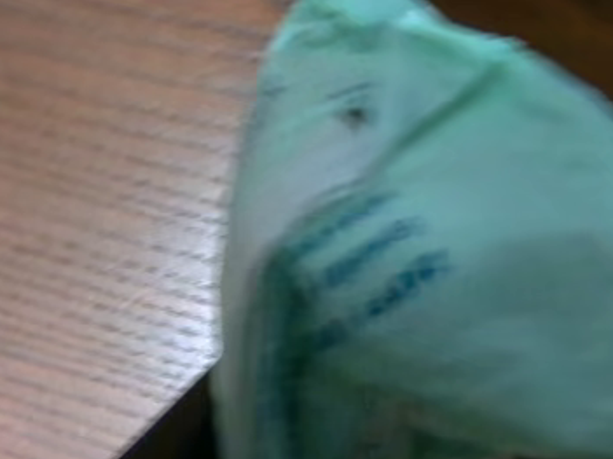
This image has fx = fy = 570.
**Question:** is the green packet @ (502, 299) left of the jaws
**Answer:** nope

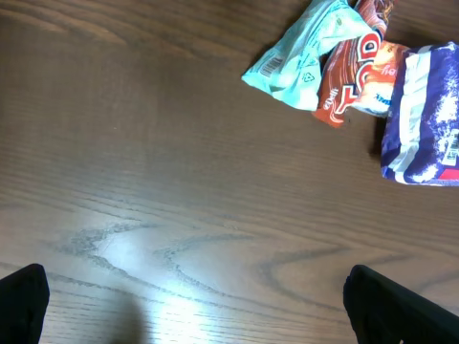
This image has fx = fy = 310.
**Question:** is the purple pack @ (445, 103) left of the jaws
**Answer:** nope

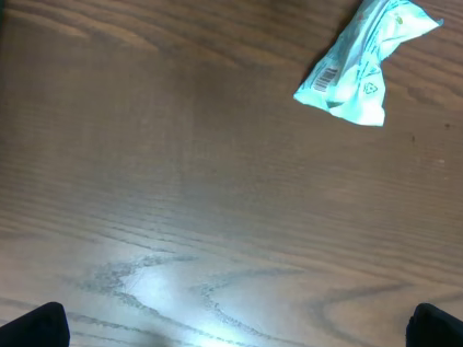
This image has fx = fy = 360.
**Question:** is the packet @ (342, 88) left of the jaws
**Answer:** nope

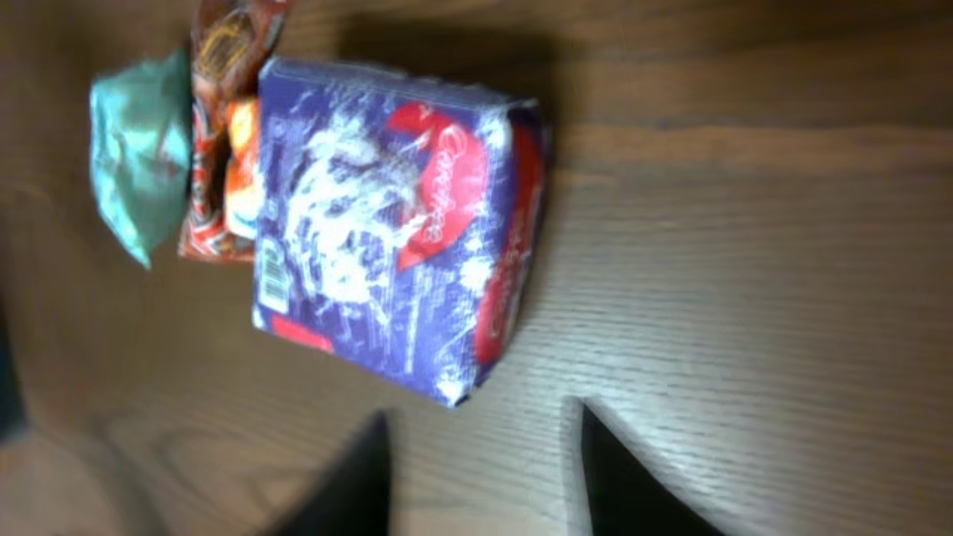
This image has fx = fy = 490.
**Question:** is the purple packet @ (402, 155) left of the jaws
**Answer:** yep

